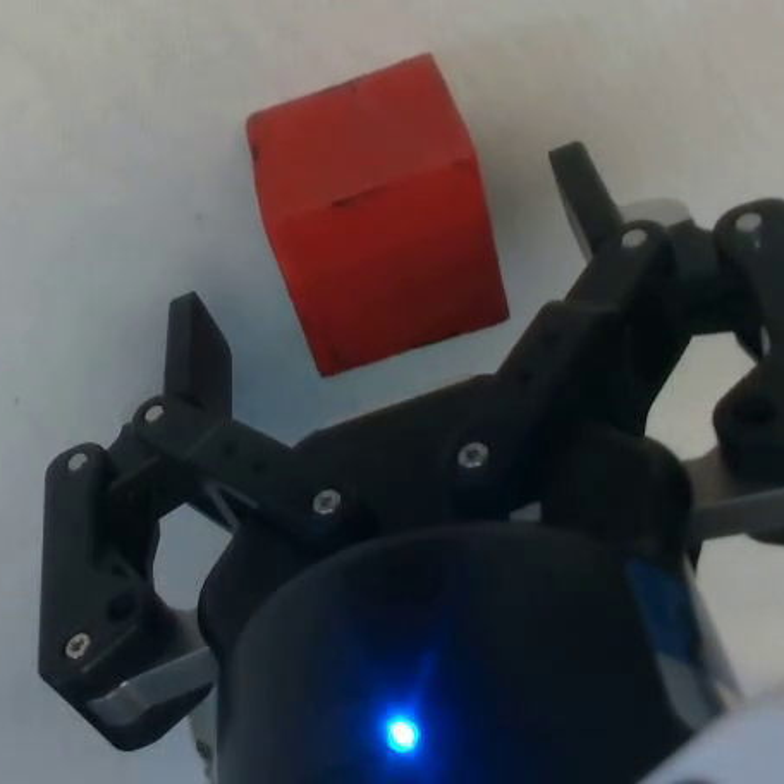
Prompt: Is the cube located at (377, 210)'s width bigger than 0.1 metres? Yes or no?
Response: no

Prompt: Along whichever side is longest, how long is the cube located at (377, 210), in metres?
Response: 0.068 metres

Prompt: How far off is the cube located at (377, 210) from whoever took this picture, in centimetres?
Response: 23.1 centimetres

